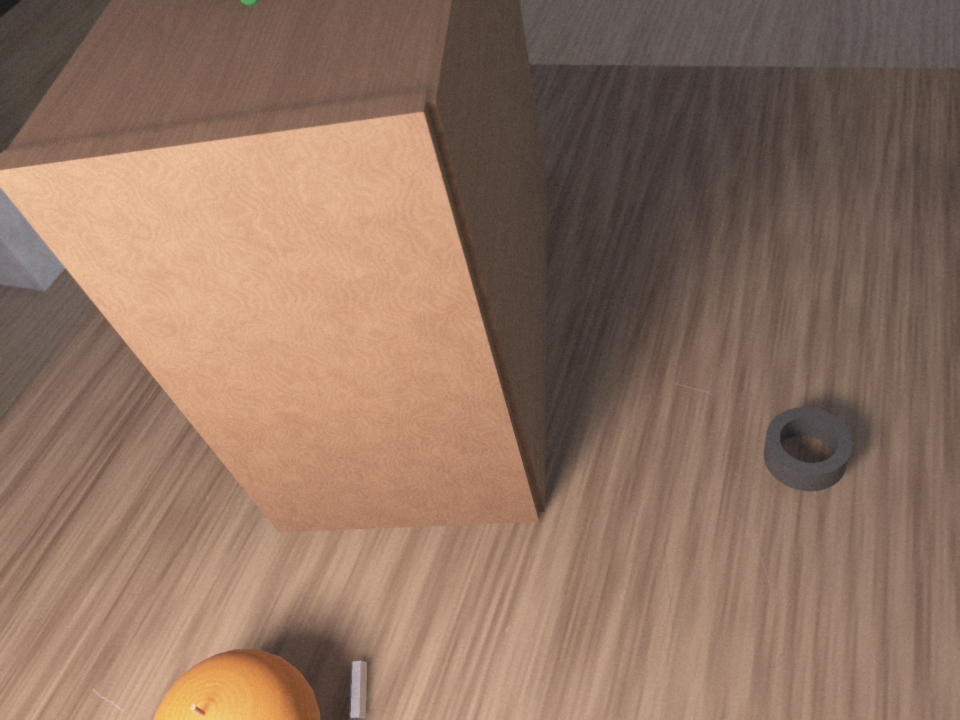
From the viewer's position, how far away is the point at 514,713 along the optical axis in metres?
0.428

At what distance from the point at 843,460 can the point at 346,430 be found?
0.283 metres

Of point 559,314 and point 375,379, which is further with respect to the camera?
point 559,314

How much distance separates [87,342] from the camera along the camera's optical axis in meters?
0.686

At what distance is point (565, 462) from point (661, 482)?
62 millimetres

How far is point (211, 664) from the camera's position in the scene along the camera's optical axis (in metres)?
0.403

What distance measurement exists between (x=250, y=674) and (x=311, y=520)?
0.129m

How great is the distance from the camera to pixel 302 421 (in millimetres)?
426

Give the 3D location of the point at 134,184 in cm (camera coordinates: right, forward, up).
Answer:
(-13.2, 30.8, 6.7)

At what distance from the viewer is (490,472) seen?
455mm

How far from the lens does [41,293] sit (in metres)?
1.825

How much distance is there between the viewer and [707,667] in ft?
1.391

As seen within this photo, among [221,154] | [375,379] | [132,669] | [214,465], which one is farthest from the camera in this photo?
[214,465]

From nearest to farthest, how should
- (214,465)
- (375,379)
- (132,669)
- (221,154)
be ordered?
(221,154), (375,379), (132,669), (214,465)

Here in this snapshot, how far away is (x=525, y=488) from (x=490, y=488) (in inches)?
0.80

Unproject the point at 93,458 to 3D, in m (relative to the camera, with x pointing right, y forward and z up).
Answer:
(-0.288, 0.601, -0.073)

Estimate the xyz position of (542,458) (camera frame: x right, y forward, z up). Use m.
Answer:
(0.040, 0.510, -0.062)

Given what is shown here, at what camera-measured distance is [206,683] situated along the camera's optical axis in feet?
1.284

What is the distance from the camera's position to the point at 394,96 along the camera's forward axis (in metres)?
0.286

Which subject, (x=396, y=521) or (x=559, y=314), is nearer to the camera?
(x=396, y=521)

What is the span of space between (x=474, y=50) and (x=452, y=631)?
1.025ft

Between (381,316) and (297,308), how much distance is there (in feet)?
0.122

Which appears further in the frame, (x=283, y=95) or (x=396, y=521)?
(x=396, y=521)
